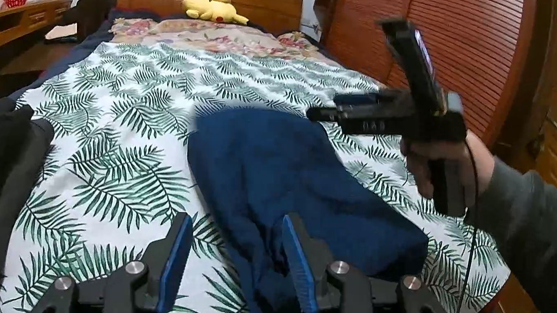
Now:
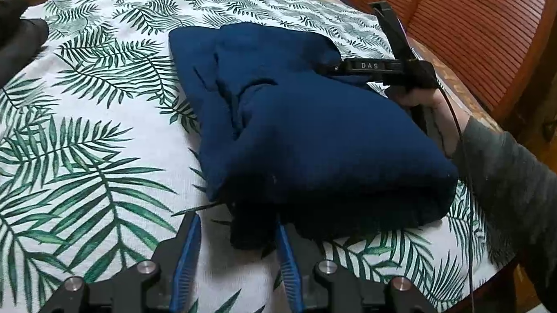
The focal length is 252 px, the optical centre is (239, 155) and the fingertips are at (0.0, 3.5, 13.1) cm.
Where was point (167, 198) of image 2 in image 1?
out of view
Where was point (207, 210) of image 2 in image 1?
out of view
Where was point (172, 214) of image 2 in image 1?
out of view
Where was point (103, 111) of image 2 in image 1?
[125, 235]
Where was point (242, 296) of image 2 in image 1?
out of view
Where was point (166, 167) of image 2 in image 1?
[188, 293]
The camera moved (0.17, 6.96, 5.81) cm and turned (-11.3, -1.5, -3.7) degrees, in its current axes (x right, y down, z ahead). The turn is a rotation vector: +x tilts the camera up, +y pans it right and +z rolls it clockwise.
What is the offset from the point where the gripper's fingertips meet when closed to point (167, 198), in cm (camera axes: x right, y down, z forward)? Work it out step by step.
Match in image 1: out of view, so can't triangulate
Depth ≈ 13.5 cm
Right of the camera ≈ -4.0 cm
Down from the camera ≈ 2.4 cm
From the fingertips = (right, down, depth) - fingertips = (-4.0, 2.4, 13.5) - (0.0, 3.5, 13.1) = (-4.0, -1.1, 0.4) cm
Between the fingers? maybe
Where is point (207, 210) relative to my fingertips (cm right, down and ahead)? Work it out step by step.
Match in image 1: out of view, so can't triangulate
Depth ≈ 13.7 cm
Right of the camera = (x - centre x) × depth / focal length = (207 - 239) × 13.7 / 252 = -1.7 cm
Down from the camera = (y - centre y) × depth / focal length = (210 - 155) × 13.7 / 252 = 3.0 cm
From the fingertips = (right, down, depth) - fingertips = (-1.7, 3.0, 13.7) - (0.0, 3.5, 13.1) = (-1.7, -0.5, 0.6) cm
Between the fingers? maybe
